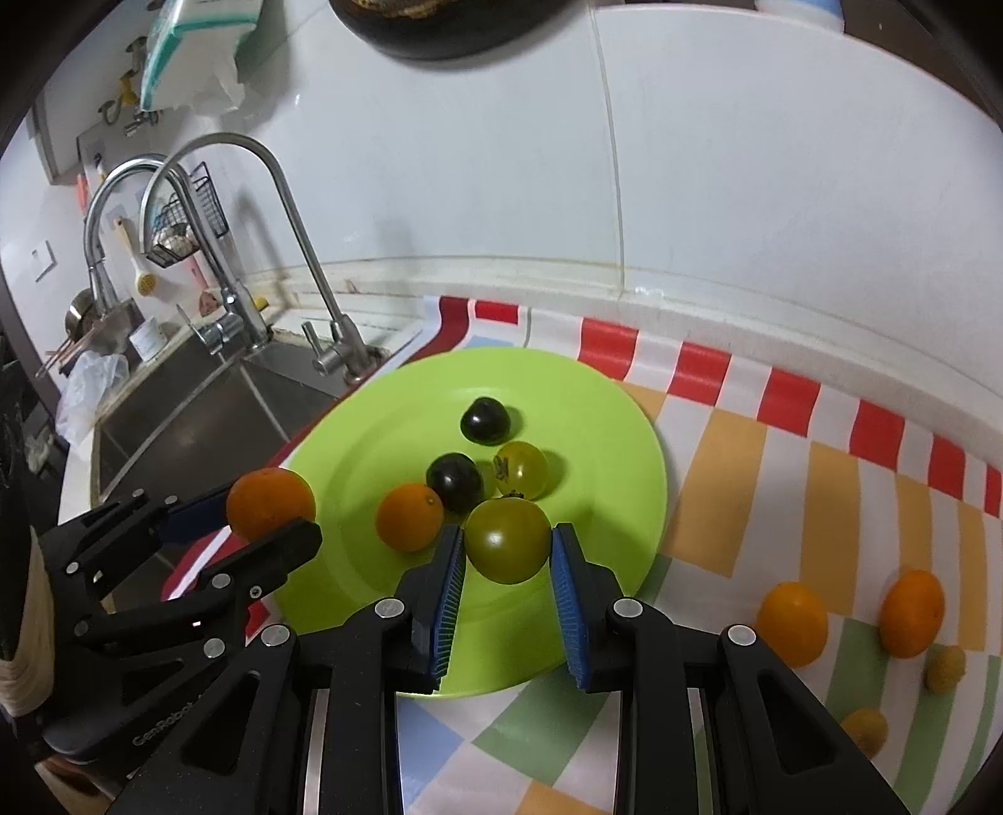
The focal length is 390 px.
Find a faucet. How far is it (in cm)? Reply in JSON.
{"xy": [350, 349], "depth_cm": 32.2}
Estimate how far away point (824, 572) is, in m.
0.13
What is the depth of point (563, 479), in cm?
19.7
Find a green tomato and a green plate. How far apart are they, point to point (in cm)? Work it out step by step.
Green tomato: pixel (506, 533), depth ≈ 11.2 cm
Green plate: pixel (381, 439), depth ≈ 24.2 cm
Gap in the image plane ≈ 8.5 cm
Depth gap = 24.2 - 11.2 = 13.0 cm
Straight-line distance = √(gap in the image plane² + depth gap²) = √(8.5² + 13.0²) = 15.5 cm
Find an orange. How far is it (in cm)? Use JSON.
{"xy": [792, 620], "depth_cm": 10.4}
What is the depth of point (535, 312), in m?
0.29
